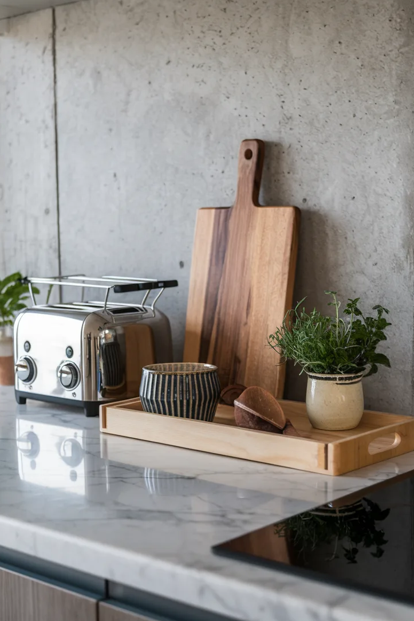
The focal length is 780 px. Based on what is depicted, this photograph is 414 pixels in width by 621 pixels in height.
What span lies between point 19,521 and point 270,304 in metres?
0.68

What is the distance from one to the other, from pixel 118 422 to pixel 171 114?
2.19 feet

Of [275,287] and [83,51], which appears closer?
[275,287]

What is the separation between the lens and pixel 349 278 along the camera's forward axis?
1372 mm

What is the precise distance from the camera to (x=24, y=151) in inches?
74.4

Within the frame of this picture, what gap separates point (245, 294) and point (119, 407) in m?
0.32

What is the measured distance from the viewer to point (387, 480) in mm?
1033

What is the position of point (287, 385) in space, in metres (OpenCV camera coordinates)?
(0.15, 0.14, 1.46)

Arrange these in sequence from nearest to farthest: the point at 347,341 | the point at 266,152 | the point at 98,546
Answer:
the point at 98,546 < the point at 347,341 < the point at 266,152

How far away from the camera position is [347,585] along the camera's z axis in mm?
680

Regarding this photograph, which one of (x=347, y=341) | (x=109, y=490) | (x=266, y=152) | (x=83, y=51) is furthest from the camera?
(x=83, y=51)

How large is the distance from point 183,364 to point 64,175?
655 mm

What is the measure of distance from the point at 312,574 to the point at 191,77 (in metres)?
1.11

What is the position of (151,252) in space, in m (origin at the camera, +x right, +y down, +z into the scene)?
(-0.12, -0.12, 1.66)

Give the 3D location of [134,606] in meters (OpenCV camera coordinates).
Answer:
(-0.07, 0.30, 0.80)

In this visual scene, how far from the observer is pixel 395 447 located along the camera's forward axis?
1.15 m

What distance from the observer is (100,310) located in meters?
1.45

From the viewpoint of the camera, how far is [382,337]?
1218 mm

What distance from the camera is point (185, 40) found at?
5.11ft

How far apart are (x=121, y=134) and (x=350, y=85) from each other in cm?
55

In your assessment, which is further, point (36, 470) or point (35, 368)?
point (35, 368)

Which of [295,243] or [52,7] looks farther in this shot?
[52,7]

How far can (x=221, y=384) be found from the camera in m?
1.48
